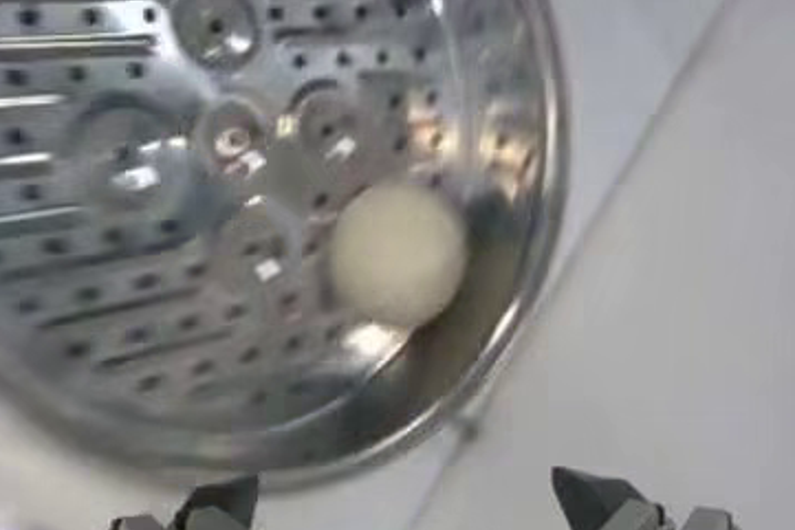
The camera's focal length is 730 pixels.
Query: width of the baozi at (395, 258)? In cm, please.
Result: Approx. 7 centimeters.
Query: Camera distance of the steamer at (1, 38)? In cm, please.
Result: Approx. 29 centimeters.
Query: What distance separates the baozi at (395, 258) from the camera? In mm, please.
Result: Approx. 369 millimeters.
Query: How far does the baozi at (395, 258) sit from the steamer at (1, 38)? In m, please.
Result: Approx. 0.20 meters.
